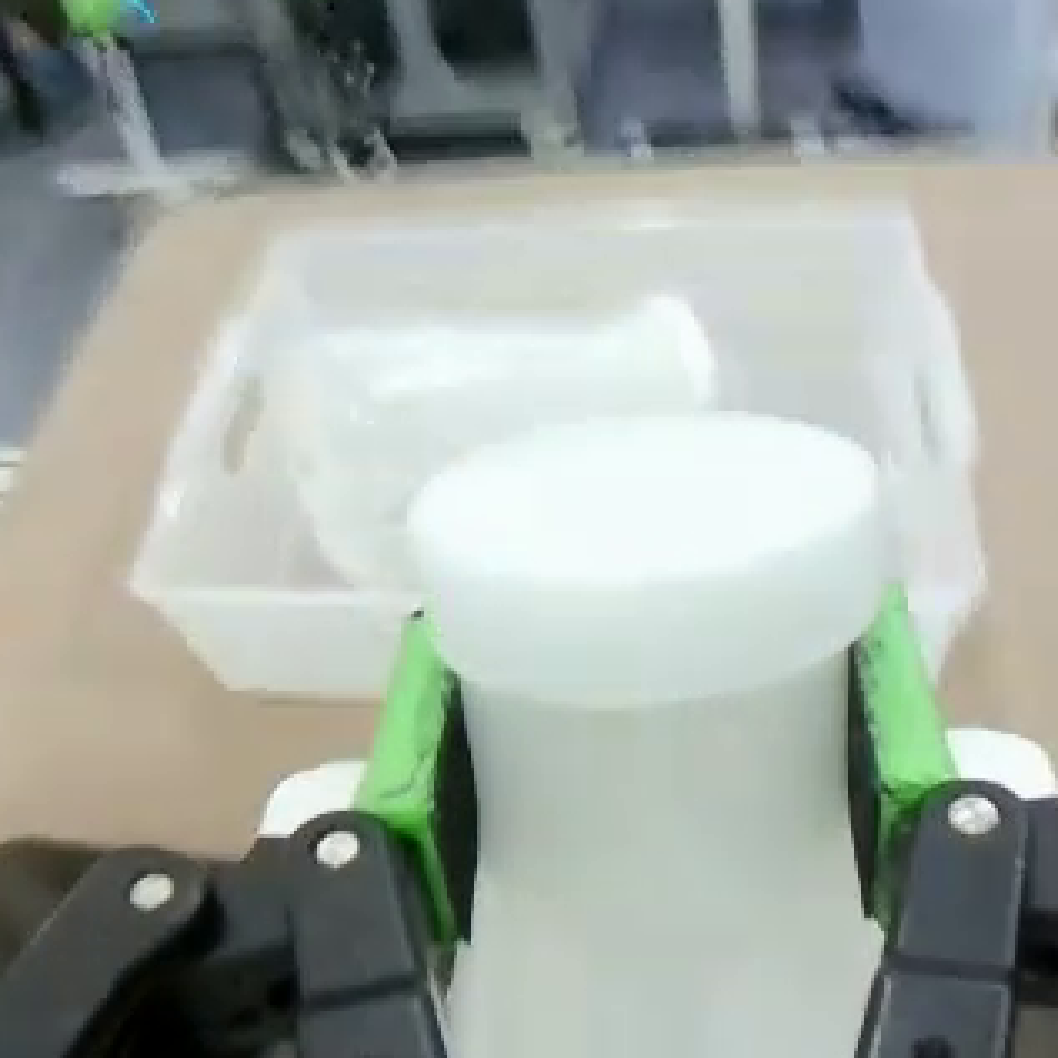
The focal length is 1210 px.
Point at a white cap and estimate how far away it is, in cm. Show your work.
Pixel: (642, 522)
Opposite edges: (420, 578), (886, 545)
Size in the image = √((886 - 420)² + (578 - 545)²) = 467 px
True size ≈ 4.8 cm
Depth = focal length × true size / size in the image = 1210 × 4.8 / 467 = 12.4 cm
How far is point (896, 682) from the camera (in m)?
0.123
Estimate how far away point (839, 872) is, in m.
0.127
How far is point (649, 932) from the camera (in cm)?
12.3
